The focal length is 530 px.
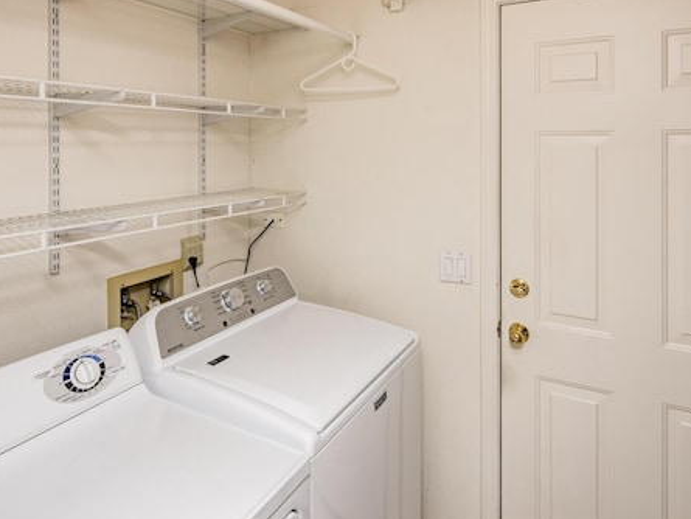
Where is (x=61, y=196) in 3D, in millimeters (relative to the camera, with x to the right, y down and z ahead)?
(-856, -190, 1581)

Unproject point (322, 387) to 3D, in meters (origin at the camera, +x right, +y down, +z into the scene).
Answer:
(-0.06, 0.33, 1.40)

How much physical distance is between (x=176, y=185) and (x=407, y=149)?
34.7 inches

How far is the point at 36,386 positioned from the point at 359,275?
1.20 metres

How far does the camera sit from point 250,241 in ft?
7.82

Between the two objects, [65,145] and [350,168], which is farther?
[350,168]

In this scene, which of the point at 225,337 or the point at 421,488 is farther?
the point at 421,488

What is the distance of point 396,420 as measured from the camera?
1.70 metres

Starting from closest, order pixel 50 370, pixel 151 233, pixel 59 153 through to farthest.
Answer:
pixel 50 370, pixel 59 153, pixel 151 233

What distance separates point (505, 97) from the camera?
1.77 meters

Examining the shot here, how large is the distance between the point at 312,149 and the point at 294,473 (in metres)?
1.36

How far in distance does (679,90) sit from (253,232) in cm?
166

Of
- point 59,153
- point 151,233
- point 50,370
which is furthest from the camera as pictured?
point 151,233

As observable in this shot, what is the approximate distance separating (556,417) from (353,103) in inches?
53.5

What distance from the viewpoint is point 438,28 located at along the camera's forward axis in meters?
1.85

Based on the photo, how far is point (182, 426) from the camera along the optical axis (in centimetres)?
130

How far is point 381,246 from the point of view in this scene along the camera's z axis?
81.4 inches

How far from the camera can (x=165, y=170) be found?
1.93m

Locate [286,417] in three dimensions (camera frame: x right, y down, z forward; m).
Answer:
(-0.14, 0.37, 1.27)

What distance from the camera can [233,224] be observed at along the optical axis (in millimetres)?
2297

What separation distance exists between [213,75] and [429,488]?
1.83 meters

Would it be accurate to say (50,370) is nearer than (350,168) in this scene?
Yes

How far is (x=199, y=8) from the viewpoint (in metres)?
1.88
